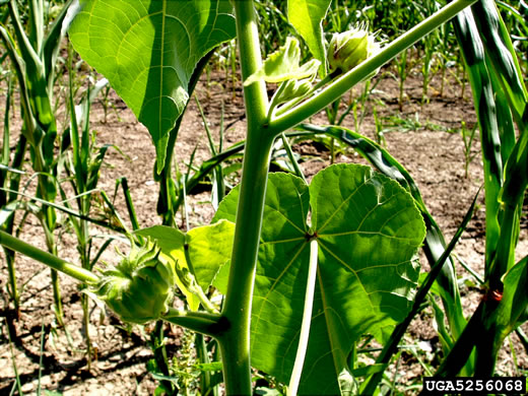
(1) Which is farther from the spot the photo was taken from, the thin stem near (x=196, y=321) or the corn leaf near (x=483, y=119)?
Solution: The corn leaf
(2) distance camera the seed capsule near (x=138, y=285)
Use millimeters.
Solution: 260mm
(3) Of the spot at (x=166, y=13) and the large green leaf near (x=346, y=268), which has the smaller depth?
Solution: The spot at (x=166, y=13)
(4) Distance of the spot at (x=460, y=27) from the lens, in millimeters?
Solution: 406mm
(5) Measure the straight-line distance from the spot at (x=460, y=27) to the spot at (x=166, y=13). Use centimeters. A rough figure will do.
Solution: 17cm
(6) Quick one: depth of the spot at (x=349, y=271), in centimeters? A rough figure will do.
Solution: 37cm
